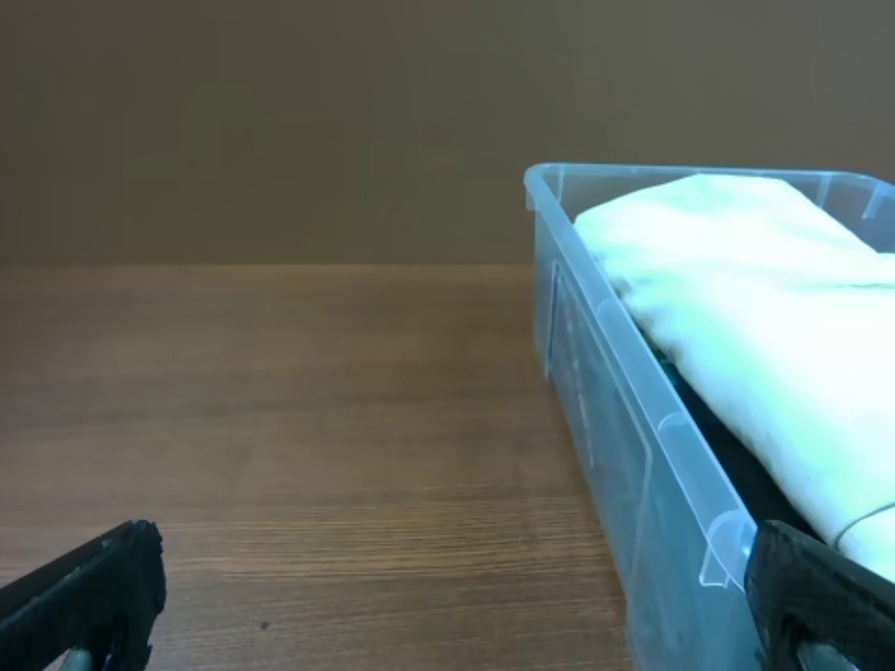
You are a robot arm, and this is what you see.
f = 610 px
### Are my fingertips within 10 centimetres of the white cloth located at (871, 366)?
Nope.

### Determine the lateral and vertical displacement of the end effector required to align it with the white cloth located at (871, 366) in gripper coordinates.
Right: 16.3 centimetres, down: 4.2 centimetres.

